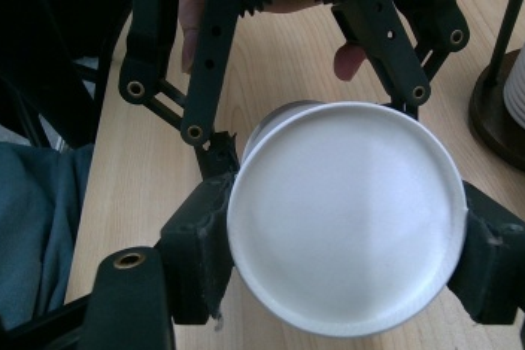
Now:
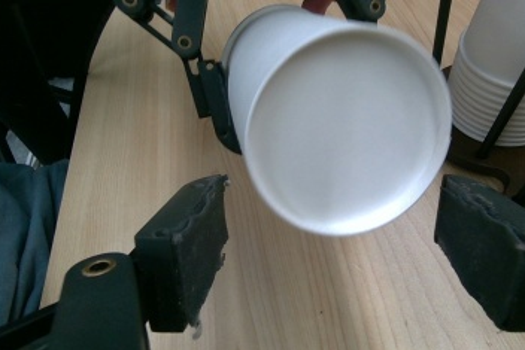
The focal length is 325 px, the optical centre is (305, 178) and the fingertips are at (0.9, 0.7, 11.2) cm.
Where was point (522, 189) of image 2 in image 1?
out of view
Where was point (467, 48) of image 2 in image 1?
out of view
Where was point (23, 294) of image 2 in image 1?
[47, 289]
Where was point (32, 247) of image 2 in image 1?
[56, 240]
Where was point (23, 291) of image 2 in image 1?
[47, 286]
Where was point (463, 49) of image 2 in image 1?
out of view
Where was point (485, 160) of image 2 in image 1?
out of view
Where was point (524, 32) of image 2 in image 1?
out of view
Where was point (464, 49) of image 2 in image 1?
out of view
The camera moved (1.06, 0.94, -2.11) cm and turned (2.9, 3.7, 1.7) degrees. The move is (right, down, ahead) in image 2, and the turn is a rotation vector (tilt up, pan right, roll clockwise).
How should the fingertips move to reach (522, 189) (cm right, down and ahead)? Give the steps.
Match in image 1: out of view, so can't triangulate
Depth by eye ~ 18.3 cm
Right of the camera ~ 12.4 cm
Down from the camera ~ 0.7 cm
From the fingertips = (right, down, depth) - fingertips = (12.4, 0.7, 18.3) - (0.9, 0.7, 11.2) = (11.5, 0.0, 7.1) cm
Between the fingers? no
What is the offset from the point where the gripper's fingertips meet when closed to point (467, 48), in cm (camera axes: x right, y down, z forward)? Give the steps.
Match in image 1: out of view, so can't triangulate
Depth by eye ~ 19.2 cm
Right of the camera ~ 9.7 cm
Down from the camera ~ -7.8 cm
From the fingertips = (right, down, depth) - fingertips = (9.7, -7.8, 19.2) - (0.9, 0.7, 11.2) = (8.8, -8.5, 8.0) cm
Between the fingers? no
